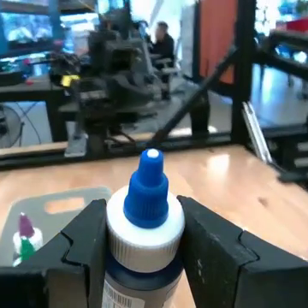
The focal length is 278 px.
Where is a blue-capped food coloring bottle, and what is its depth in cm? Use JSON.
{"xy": [146, 215], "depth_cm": 8.2}
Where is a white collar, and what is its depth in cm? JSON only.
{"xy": [121, 238], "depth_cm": 8.4}
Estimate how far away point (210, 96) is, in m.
0.758
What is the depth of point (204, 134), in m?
0.756
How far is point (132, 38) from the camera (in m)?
0.516
